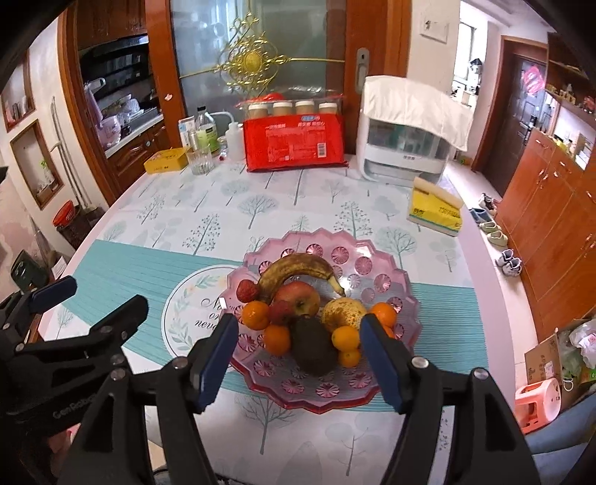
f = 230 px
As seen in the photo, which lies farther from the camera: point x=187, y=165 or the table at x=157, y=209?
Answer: point x=187, y=165
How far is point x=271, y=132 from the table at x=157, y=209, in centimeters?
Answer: approx. 38.4 centimeters
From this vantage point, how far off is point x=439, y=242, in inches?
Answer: approx. 17.5 inches
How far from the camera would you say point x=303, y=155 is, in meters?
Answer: approx. 0.594 meters
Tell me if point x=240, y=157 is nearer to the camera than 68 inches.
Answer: yes
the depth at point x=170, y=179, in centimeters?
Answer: approx. 64.6 centimeters
